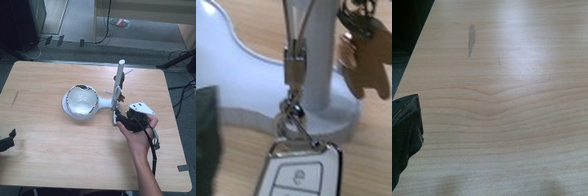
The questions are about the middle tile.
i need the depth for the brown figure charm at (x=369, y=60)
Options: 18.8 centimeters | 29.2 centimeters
18.8 centimeters
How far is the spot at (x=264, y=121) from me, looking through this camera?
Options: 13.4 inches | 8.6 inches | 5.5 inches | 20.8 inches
8.6 inches
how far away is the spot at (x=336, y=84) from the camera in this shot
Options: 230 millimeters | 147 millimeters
230 millimeters
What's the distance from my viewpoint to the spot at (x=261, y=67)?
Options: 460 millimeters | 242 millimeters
242 millimeters
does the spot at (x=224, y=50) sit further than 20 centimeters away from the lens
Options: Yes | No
Yes
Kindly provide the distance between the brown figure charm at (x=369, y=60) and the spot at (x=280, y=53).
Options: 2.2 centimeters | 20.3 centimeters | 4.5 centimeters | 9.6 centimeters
9.6 centimeters
